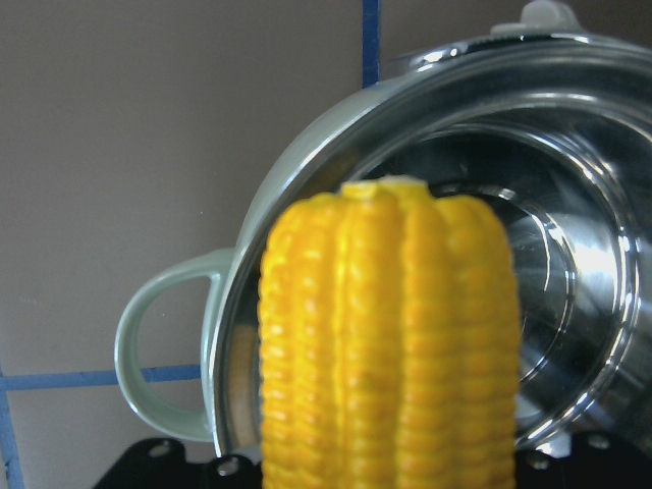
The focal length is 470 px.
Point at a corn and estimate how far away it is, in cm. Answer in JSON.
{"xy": [388, 308], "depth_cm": 9.1}
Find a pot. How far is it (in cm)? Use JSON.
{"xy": [467, 114], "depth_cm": 16.3}
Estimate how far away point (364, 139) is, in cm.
15.5
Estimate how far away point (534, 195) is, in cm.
25.0
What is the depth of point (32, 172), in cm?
27.3
